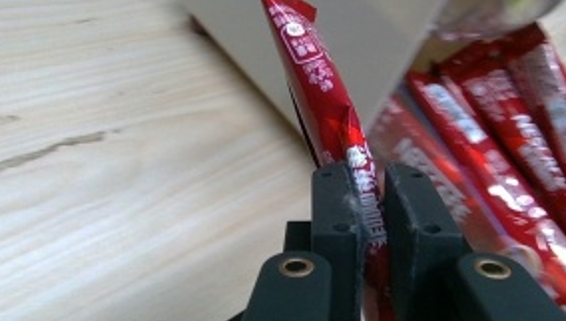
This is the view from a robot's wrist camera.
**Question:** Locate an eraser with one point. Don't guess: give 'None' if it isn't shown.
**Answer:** None

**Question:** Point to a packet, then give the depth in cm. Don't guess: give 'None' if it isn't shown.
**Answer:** (309,80), 10.9 cm

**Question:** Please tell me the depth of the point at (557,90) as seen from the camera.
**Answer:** Approximately 18.8 cm.

